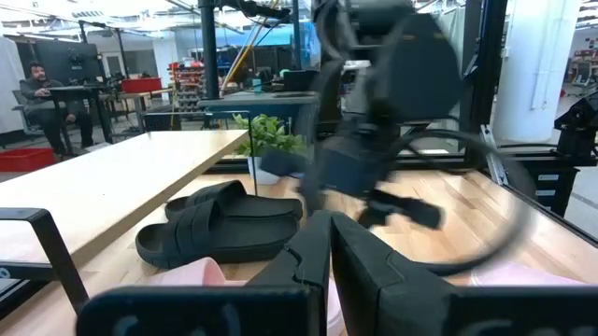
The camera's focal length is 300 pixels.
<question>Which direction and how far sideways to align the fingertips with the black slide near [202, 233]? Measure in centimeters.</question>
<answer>16.1 centimeters left.</answer>
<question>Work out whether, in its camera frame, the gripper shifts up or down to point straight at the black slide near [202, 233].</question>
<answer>Down.</answer>
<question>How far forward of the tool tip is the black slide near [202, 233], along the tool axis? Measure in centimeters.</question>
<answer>29.9 centimeters.</answer>
